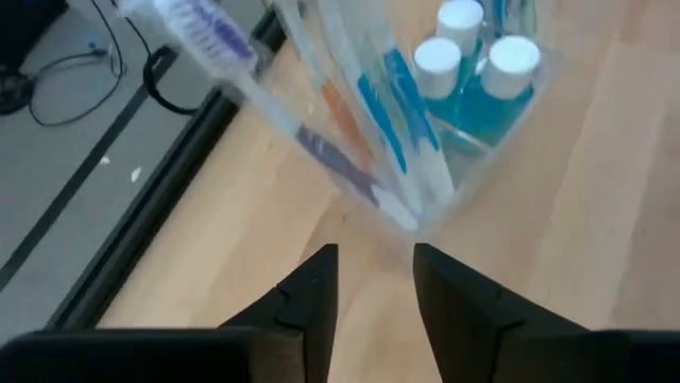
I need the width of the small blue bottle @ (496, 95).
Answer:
2.8 centimeters
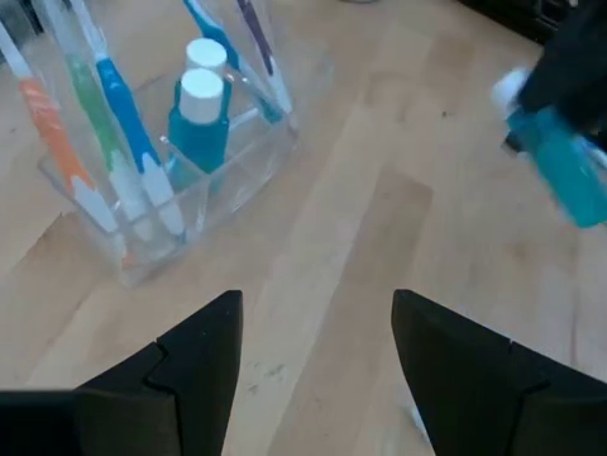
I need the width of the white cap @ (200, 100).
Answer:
2.2 centimeters
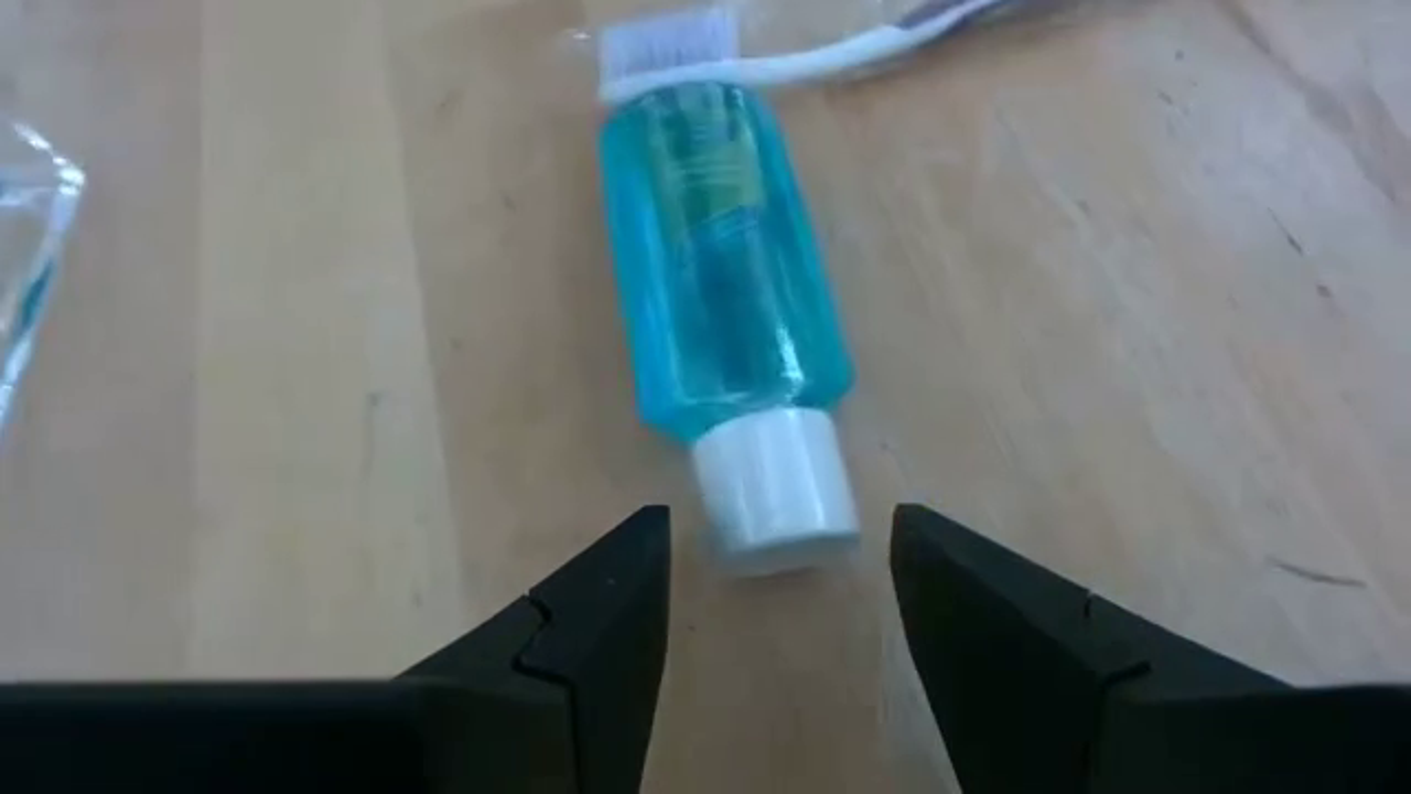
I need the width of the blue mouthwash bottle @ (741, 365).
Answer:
3.4 centimeters
